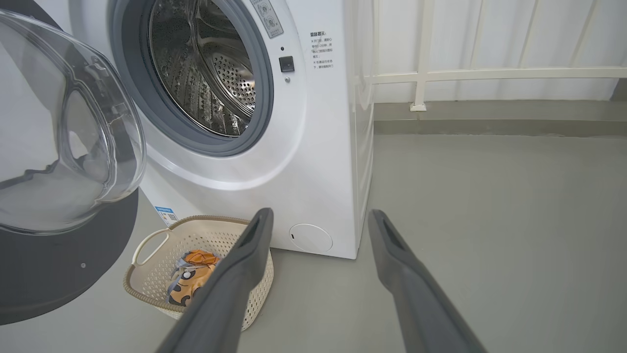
Prompt: Which lies at the greater depth: the surface at x=133, y=87 or the surface at x=178, y=255? Reply in plain English.
Response: In terms of distance to the camera, between the surface at x=133, y=87 and the surface at x=178, y=255 the larger belongs to the surface at x=178, y=255.

Prompt: What is the depth value of the surface at x=300, y=72? Round it. Reply in plain English.
Response: In this image, the depth of the surface at x=300, y=72 is roughly 15 in.

Prompt: The surface at x=300, y=72 from the surface at x=437, y=69, distance? Round it. Reply in plain English.
Response: Taking depth into account, the surface at x=300, y=72 and the surface at x=437, y=69 are 39 in apart.

Prompt: What is the distance between the camera and the surface at x=487, y=192? Round it. Reply in plain English.
Response: Looking through the camera, the surface at x=487, y=192 is about 29 in away.

Prompt: What depth does the camera see the surface at x=383, y=188 at? Round it. Reply in plain English.
Response: The depth of the surface at x=383, y=188 is 32 in.

Prompt: Any idea how far the surface at x=462, y=55 is from the surface at x=178, y=255? Round it. Reply in plain English.
Response: In the real scene, the surface at x=462, y=55 and the surface at x=178, y=255 are separated by 51 in, point to point.

Prompt: Check whether the distance from the camera to the surface at x=437, y=69 exceeds 62 in. Write 1 for yes and 0 for no.
Response: 0

Prompt: Estimate the camera's range to the surface at x=462, y=55. Round it. Reply in plain English.
Response: The range from the camera to the surface at x=462, y=55 is 41 in.

